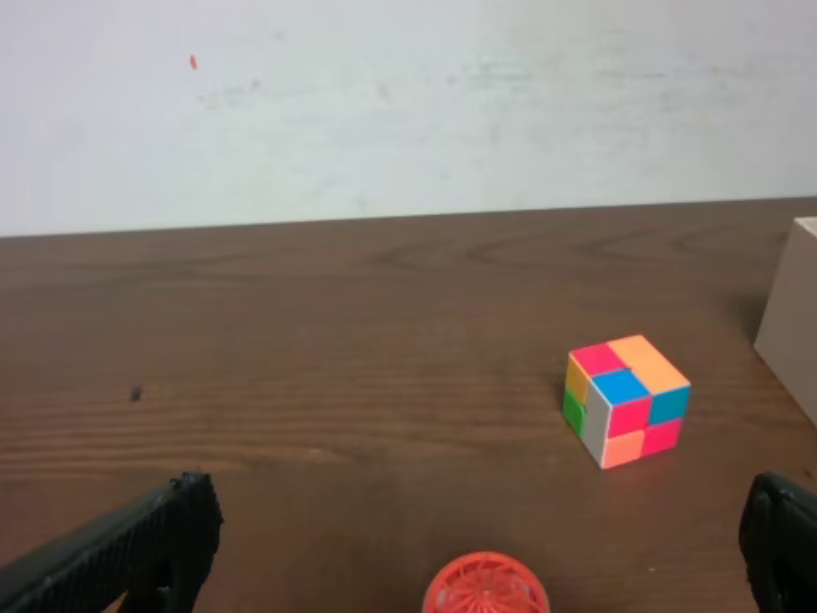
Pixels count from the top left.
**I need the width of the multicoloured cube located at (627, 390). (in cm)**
7.3 cm

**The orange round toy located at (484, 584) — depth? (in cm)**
22.9 cm

